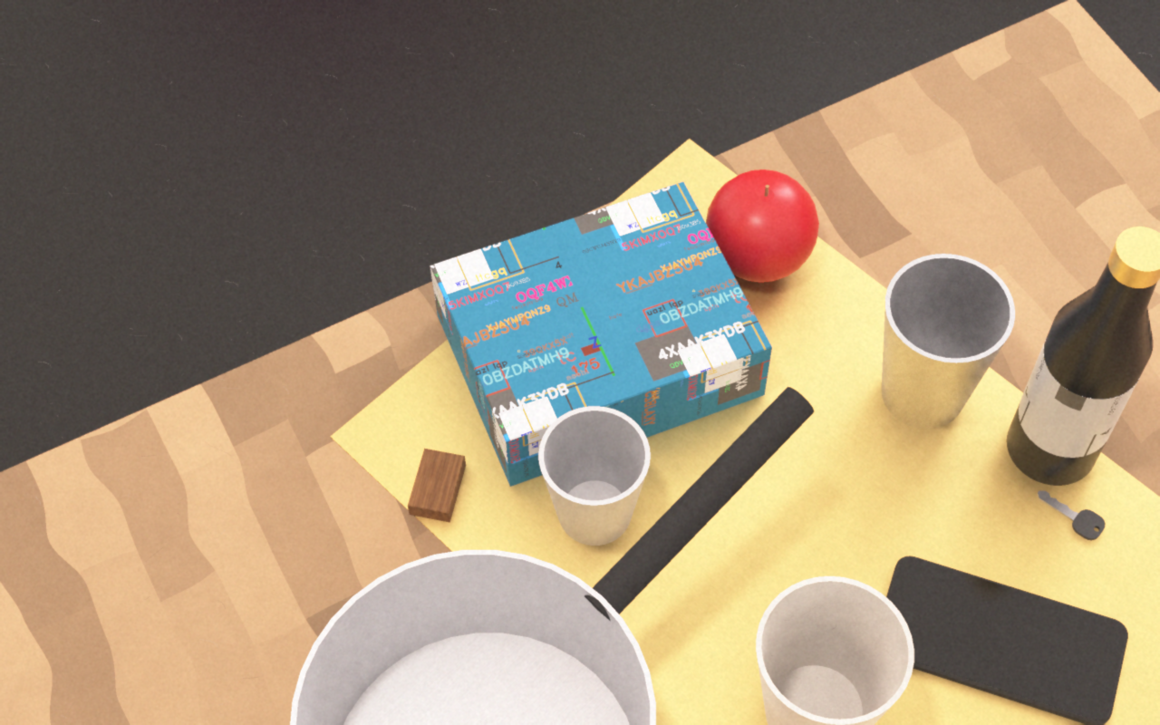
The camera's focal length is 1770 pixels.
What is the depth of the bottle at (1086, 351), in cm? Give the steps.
Physical span ≈ 5.9 cm
Opposite edges: (1048, 332), (1139, 377)
Apparent span = sqrt((1139 - 1048)^2 + (377 - 332)^2) = 102 px
Depth = focal length * physical span / apparent span = 1770 * 5.9 / 102 = 102.4 cm
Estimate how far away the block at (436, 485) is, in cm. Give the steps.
Physical span ≈ 4.6 cm
Opposite edges: (427, 517), (446, 452)
Apparent span = sqrt((446 - 427)^2 + (517 - 452)^2) = 68 px
Depth = focal length * physical span / apparent span = 1770 * 4.6 / 68 = 119.7 cm
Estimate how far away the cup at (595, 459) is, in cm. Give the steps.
Physical span ≈ 8.8 cm
Opposite edges: (577, 408), (622, 534)
Apparent span = sqrt((622 - 577)^2 + (534 - 408)^2) = 134 px
Depth = focal length * physical span / apparent span = 1770 * 8.8 / 134 = 116.2 cm
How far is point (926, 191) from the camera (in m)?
1.286
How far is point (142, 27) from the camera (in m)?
2.247
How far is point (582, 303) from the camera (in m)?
1.162
